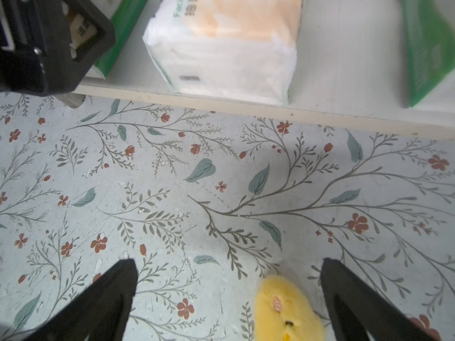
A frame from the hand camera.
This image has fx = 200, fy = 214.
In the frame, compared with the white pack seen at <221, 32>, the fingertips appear lower.
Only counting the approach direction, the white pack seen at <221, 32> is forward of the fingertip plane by 6 centimetres.
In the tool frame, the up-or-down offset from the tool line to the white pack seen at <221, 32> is 10 centimetres up.
